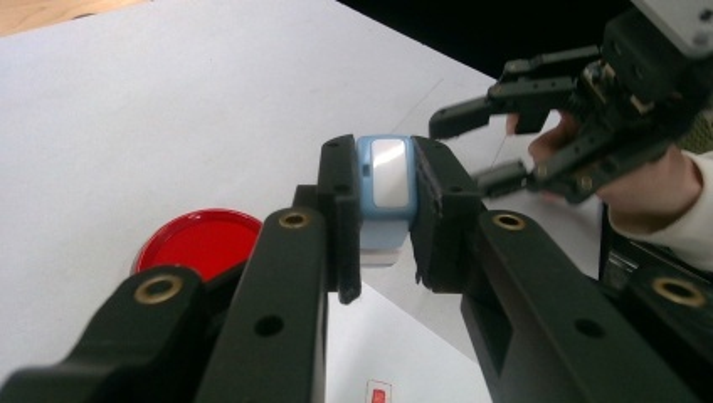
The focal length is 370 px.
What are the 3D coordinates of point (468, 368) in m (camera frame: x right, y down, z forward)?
(0.064, 0.096, 0.209)

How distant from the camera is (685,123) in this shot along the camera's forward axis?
0.19 m

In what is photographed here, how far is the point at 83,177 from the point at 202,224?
0.09 meters

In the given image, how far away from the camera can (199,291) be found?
0.204 ft

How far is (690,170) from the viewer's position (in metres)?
0.24

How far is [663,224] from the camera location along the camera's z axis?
26.3 centimetres

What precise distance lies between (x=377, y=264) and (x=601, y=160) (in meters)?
0.15

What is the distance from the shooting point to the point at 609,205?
27.2cm

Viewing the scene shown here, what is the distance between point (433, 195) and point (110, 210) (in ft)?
0.70

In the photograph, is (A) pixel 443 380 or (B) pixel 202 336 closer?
(B) pixel 202 336

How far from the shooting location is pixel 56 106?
26.0 centimetres

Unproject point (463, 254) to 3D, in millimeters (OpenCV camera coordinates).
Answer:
(26, 13, 88)

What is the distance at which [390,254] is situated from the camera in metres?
0.12

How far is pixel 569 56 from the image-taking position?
0.735 ft

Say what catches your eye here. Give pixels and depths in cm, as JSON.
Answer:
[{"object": "blue stamp block", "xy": [384, 180], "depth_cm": 10.2}]

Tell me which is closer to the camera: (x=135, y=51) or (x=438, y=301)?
(x=438, y=301)

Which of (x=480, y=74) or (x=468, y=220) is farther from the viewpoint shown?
(x=480, y=74)

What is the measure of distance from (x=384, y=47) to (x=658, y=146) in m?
0.31
